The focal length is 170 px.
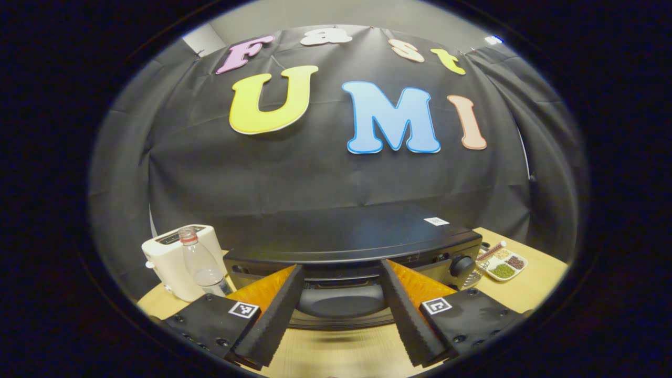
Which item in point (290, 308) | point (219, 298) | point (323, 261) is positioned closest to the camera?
point (219, 298)

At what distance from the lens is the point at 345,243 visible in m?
0.197

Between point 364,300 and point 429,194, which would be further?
point 429,194

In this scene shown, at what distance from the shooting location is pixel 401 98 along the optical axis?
501 mm

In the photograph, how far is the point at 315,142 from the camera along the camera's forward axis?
49.7cm

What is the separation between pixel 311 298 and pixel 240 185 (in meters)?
0.484

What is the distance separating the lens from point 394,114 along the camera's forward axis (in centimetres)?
50.2

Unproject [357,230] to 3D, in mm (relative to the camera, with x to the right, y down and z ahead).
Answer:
(32, 62, 241)

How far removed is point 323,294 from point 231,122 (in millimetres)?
624

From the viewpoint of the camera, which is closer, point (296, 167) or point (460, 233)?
point (460, 233)

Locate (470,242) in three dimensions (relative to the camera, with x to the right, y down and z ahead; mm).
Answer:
(174, 72, 158)

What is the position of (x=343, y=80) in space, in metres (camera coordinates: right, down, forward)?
(0.027, -0.474, 0.490)

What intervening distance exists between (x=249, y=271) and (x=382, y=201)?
44.4cm

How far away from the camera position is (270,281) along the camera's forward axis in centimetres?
10.7

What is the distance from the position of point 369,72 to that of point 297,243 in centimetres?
70.7

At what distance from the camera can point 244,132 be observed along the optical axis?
1.531 feet

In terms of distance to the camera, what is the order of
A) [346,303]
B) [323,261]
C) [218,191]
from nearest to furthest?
[346,303]
[323,261]
[218,191]

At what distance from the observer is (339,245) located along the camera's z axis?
7.53 inches

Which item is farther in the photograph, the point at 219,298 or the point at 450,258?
the point at 450,258

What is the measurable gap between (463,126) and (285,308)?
33.53 inches

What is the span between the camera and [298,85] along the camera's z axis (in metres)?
0.475

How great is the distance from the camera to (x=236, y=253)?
17.0 centimetres

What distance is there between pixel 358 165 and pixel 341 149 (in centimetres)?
7.5
